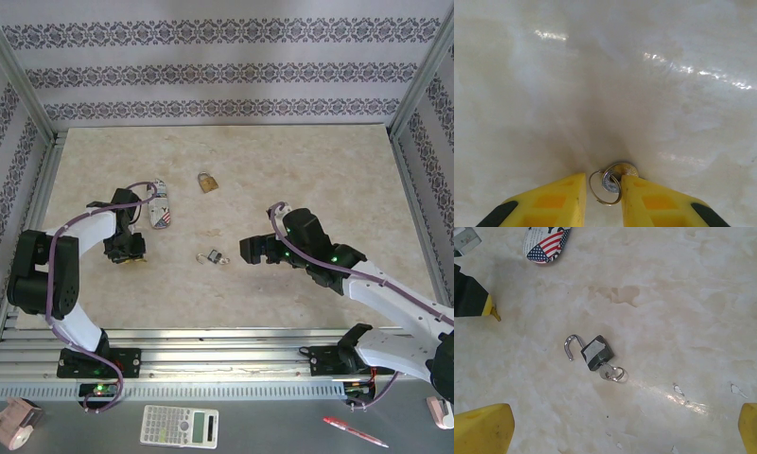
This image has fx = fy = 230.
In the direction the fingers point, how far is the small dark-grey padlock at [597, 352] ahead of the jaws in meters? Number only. 0.152
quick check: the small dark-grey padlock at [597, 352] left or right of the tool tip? left
